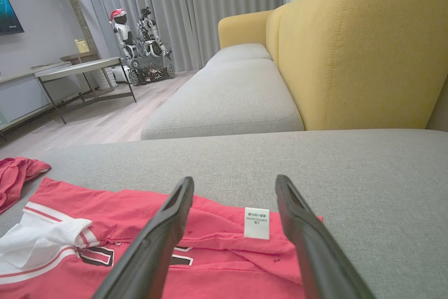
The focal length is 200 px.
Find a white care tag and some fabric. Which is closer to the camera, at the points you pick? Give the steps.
White care tag: at (256, 215), depth ≈ 21.0 cm
Fabric: at (219, 109), depth ≈ 69.0 cm
Comparison: 21.0 < 69.0
Closer to the camera: white care tag
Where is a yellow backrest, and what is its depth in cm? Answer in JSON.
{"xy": [363, 55], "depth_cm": 45.5}
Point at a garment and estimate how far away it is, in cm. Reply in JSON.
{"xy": [3, 191], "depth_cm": 35.1}
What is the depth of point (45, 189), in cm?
31.5
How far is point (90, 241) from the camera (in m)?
0.244
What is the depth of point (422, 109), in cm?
51.1
